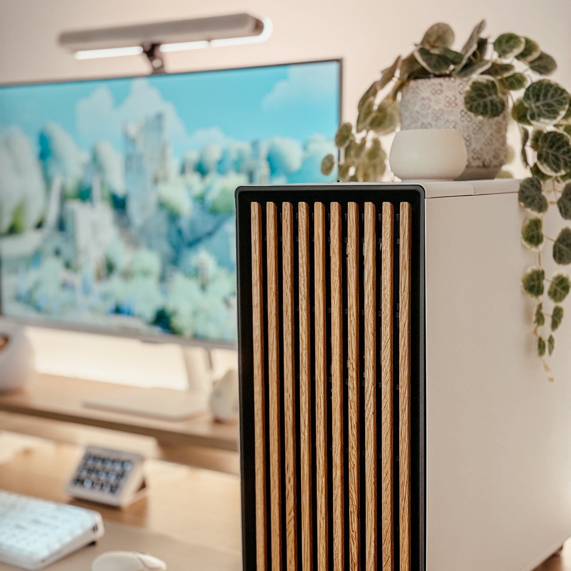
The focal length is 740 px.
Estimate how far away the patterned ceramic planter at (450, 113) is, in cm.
92.2
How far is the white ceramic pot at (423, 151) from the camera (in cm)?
81.7
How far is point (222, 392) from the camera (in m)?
1.354
